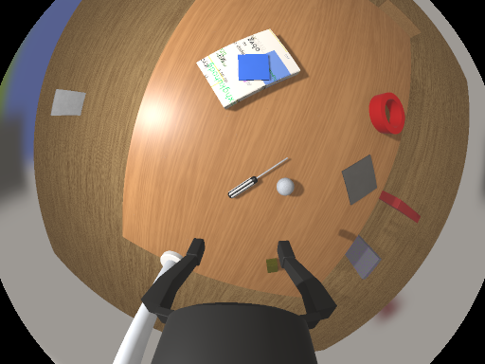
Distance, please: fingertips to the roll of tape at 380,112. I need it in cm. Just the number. 42.4
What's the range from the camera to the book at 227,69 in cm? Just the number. 28.2
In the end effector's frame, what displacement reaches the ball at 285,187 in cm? right: 8.8, up: 0.1 and forward: 19.5
